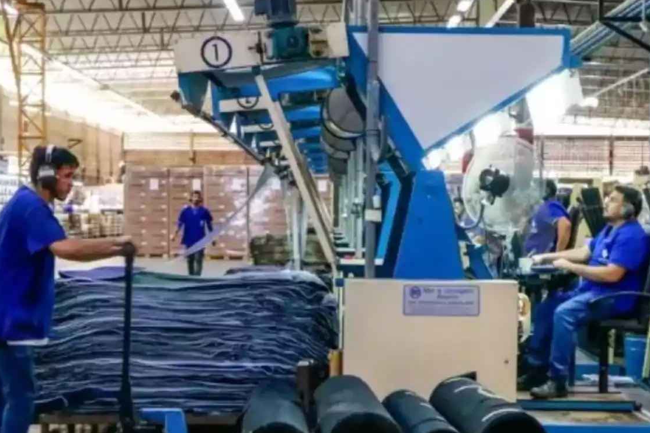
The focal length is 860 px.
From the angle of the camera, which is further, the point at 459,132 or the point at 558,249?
the point at 558,249

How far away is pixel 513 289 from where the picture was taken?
13.2 feet

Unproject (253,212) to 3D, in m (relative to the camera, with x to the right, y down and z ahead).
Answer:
(-1.59, -0.10, 19.33)

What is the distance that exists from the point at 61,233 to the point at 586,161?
28.4 m

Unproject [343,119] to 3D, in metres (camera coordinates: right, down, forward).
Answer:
(0.12, -0.62, 5.51)

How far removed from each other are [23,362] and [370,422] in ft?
5.55

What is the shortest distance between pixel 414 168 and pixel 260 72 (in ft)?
2.82

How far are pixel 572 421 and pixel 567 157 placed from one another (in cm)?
2667

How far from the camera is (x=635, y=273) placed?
5305 mm

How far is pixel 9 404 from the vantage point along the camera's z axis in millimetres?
3717

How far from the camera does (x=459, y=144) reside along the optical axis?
8.17 metres

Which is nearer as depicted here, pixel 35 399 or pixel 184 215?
pixel 35 399

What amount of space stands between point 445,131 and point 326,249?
3.13 ft

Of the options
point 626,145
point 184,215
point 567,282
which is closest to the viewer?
point 567,282

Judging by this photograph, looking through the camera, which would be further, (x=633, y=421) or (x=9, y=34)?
(x=9, y=34)

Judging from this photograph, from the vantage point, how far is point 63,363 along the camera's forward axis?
5.06 meters

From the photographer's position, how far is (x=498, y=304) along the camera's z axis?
401 centimetres

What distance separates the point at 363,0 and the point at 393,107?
3.09ft

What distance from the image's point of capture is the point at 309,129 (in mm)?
7499

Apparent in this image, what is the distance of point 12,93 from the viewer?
86.4 feet

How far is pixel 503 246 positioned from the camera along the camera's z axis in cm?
723

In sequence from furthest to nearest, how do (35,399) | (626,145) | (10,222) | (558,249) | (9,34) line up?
(626,145), (9,34), (558,249), (35,399), (10,222)

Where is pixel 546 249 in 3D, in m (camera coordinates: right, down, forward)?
(2.11, 0.32, 8.24)
